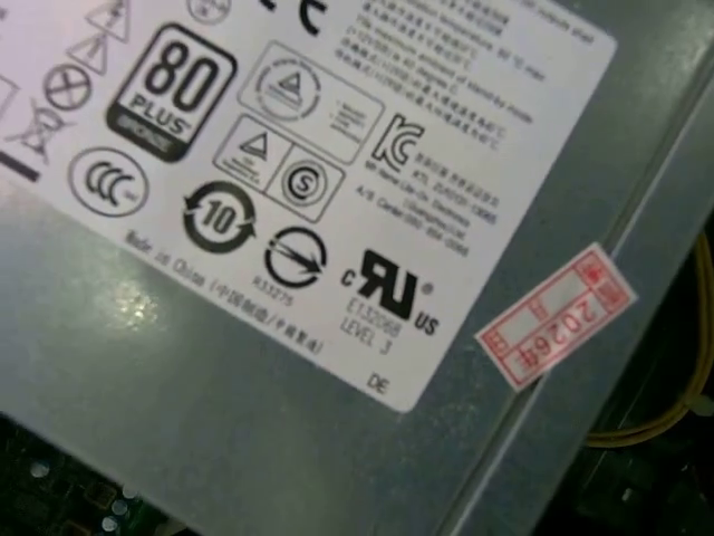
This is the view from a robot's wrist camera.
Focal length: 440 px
What's the spatial distance between the red sticker at [555, 316] and the grey power supply at [280, 437]? Report lengths in m. 0.029m
Compute the real length of the red sticker. Report lengths in m. 0.015m
Tell me the distance between the camera and the red sticker. Report lengths in m. 0.042m
